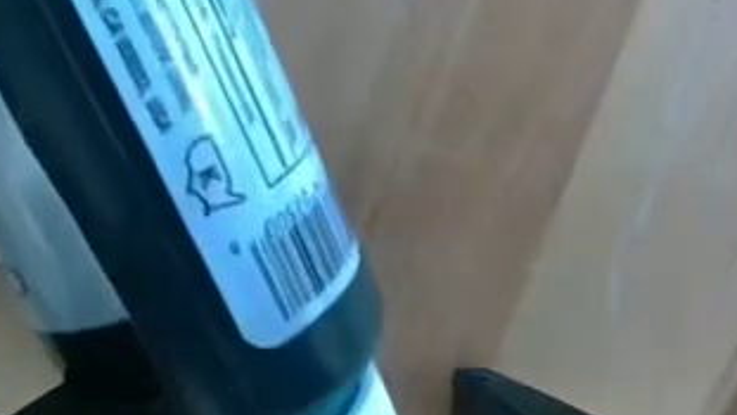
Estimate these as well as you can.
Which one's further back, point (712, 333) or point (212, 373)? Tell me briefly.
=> Between point (212, 373) and point (712, 333), the one that lies farther from the camera is point (712, 333).
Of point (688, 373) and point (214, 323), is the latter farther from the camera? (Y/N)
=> N
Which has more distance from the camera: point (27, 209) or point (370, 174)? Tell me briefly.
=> Of the two, point (370, 174) and point (27, 209), the farther is point (370, 174).
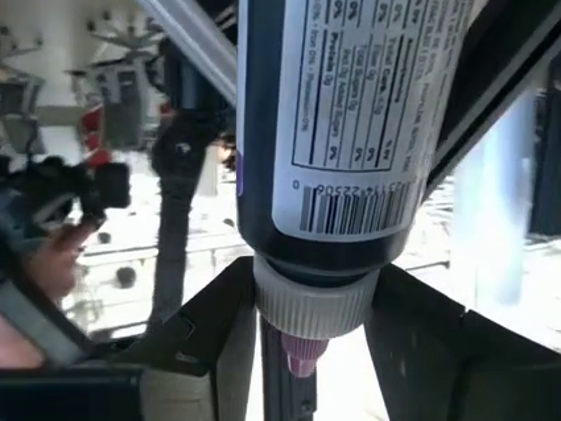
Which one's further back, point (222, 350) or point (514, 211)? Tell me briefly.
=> Between point (514, 211) and point (222, 350), the one that lies farther from the camera is point (514, 211).
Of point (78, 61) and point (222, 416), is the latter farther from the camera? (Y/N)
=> N
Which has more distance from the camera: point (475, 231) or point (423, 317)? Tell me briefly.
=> Of the two, point (423, 317) and point (475, 231), the farther is point (475, 231).
